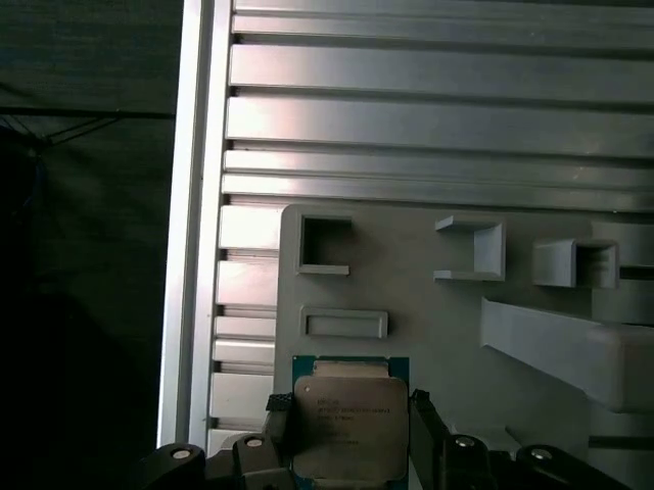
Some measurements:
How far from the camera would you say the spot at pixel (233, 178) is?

29.3 cm.

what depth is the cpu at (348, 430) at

15.0 cm.

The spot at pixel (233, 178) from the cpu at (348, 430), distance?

20.0 cm.

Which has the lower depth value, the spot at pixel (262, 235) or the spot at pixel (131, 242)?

The spot at pixel (262, 235).

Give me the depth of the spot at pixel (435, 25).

29.5 cm.

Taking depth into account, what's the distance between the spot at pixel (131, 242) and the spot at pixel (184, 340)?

95.6 cm.

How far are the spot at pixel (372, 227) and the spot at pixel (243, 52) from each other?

16.0 cm.

